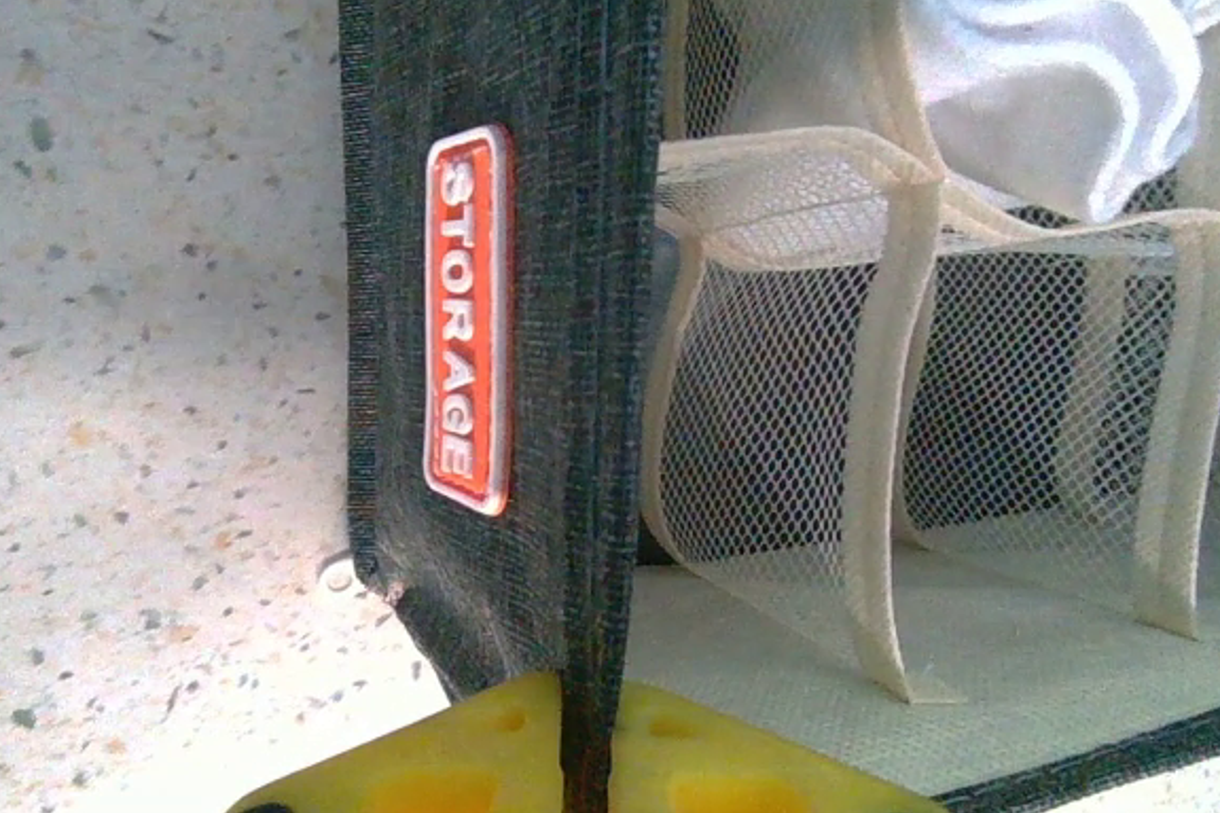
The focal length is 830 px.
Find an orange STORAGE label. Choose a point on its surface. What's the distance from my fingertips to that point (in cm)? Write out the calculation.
Where the fingertips would meet: pixel (585, 725), depth ≈ 9.3 cm
Orange STORAGE label: pixel (469, 255), depth ≈ 10.8 cm
Forward = object depth - fingertip depth = 10.8 - 9.3 = 1.5 cm
Right of the fingertips ≈ -1.5 cm
Down from the fingertips ≈ -5.6 cm
Straight-line distance = √(forward² + right² + down²) = √(1.5² + (-1.5)² + (-5.6)²) = 6.0 cm
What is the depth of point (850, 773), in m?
0.07
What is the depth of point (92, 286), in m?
0.15
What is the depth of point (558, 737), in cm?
7.5
